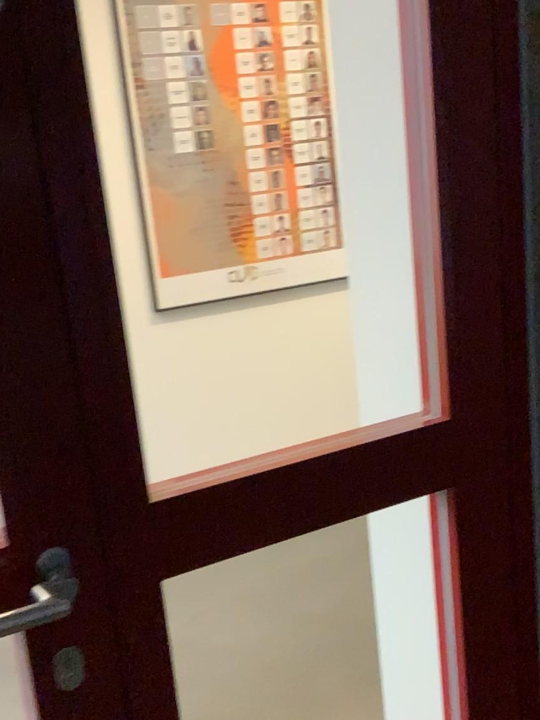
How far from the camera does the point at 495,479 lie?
131 centimetres

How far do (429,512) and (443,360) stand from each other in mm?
208

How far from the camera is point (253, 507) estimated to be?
1.14m

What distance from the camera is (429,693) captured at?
1795mm

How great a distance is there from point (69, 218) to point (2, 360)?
15 centimetres

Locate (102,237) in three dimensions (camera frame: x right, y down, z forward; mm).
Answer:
(-165, -120, 1010)

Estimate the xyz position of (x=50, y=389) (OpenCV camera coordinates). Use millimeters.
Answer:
(-215, 29, 1000)

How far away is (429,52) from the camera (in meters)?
1.17

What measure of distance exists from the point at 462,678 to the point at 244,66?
10.2 ft

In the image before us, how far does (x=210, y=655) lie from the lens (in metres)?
2.96

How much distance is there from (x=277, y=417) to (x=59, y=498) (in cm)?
335

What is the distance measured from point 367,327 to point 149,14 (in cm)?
236

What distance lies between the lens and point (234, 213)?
4072 mm

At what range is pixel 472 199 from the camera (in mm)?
1220

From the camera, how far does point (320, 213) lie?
4.34m

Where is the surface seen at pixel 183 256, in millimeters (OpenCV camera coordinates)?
(-336, -399, 3948)

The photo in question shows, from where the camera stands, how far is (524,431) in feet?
4.38
